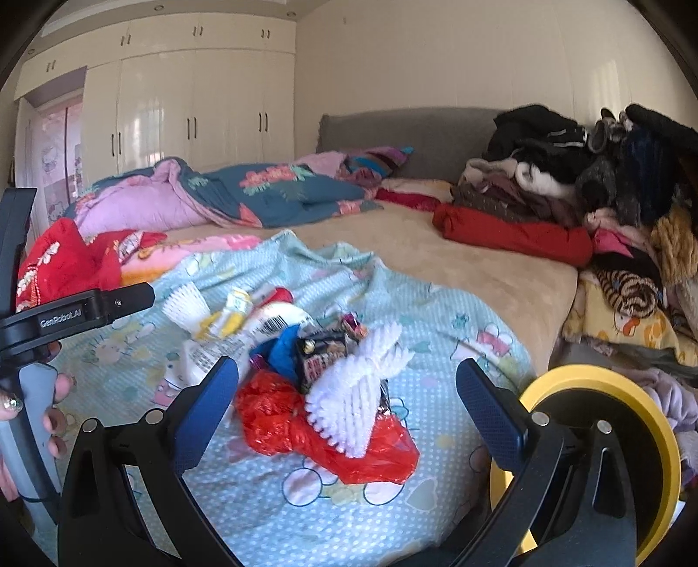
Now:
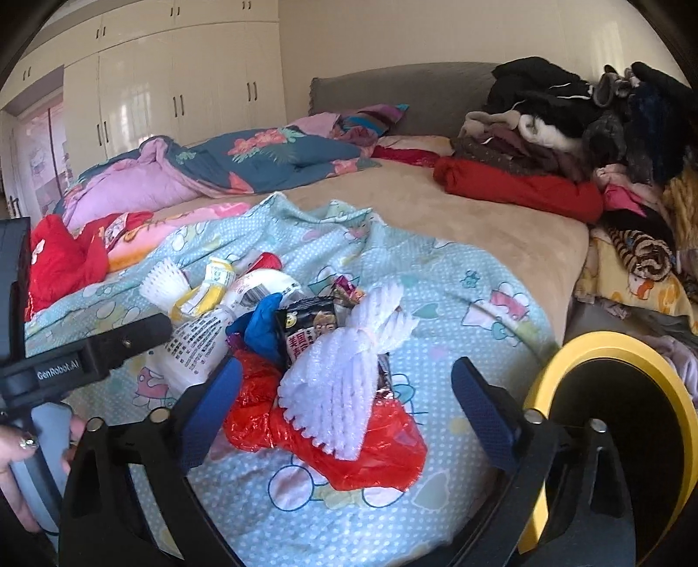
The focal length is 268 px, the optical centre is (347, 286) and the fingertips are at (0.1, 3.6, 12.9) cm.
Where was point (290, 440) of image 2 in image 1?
[306, 444]
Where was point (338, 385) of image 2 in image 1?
[349, 399]
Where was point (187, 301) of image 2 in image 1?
[212, 323]
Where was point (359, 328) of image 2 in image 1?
[366, 356]
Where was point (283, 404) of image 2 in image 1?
[309, 409]
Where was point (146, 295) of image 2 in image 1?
[168, 314]
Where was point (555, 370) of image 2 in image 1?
[529, 397]
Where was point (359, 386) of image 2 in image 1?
[365, 401]
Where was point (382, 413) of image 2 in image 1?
[382, 425]
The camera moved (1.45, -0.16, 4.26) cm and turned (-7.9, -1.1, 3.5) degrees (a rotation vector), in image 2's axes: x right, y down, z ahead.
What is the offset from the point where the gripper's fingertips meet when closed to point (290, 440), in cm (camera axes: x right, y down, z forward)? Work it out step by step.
Match in image 1: (306, 444)
Lens distortion: noticeable, but triangulation still works here
Corrected for the turn = (306, 444) rotated by (7.9, 1.1, -3.5) degrees = (322, 399)
Parallax in y = 399 - 440 = -41 px
Pixels from centre = 399 - 286 = 113 px
Depth = (focal length · move down - pixels from centre · move ahead) / parallax = (268 · (-0.16) - 113 · 4.26) / (-41) = (-42.88 - 481.38) / (-41) = -524.26 / (-41) = 12.8 cm
Right of the camera ≈ -3.1 cm
Down from the camera ≈ 8.5 cm
Offset = (right, down, depth) - fingertips = (-3.1, 8.5, 12.8) - (0.1, 3.6, 12.9) = (-3.2, 4.9, -0.1) cm
Would the fingertips close on that exact spot? no
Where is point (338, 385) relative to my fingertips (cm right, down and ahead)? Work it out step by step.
Match in image 1: (349, 399)
Lens distortion: too large to triangulate
Estimated depth ≈ 13.4 cm
Right of the camera ≈ -0.5 cm
Down from the camera ≈ 5.2 cm
Offset = (right, down, depth) - fingertips = (-0.5, 5.2, 13.4) - (0.1, 3.6, 12.9) = (-0.6, 1.6, 0.5) cm
Would the fingertips close on that exact spot? maybe
